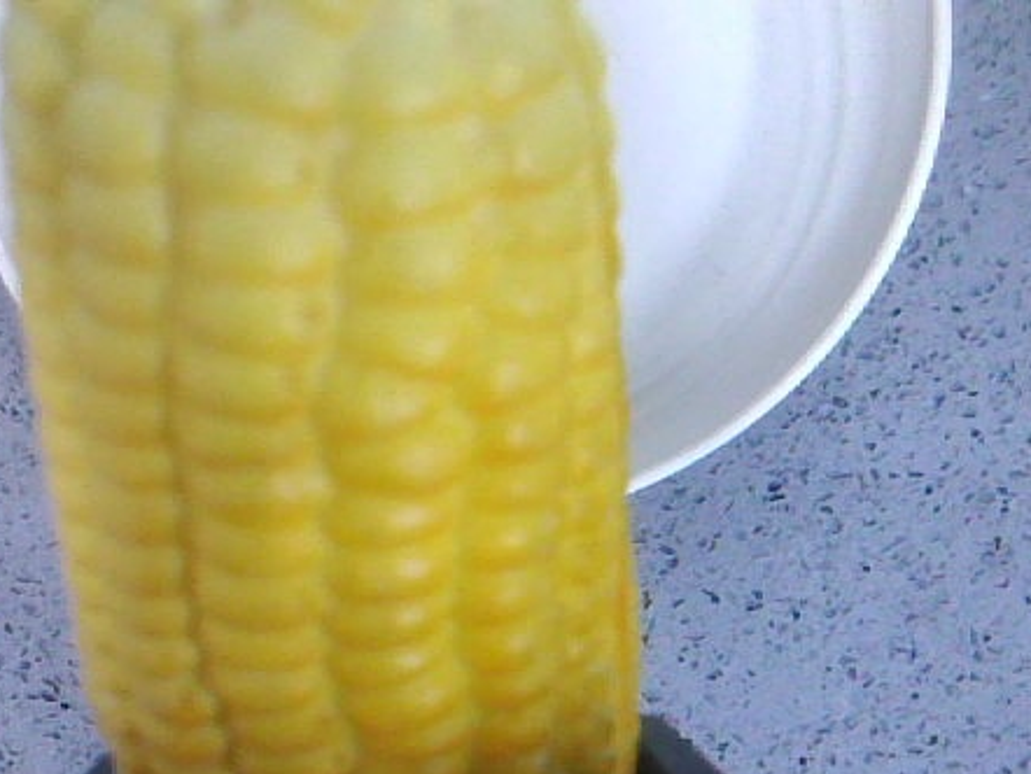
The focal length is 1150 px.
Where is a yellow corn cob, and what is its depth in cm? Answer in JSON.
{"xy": [318, 250], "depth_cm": 7.0}
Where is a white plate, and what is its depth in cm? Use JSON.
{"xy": [780, 122], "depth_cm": 24.0}
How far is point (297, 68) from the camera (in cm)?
6.8
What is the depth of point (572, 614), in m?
0.086
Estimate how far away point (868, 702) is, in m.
0.238
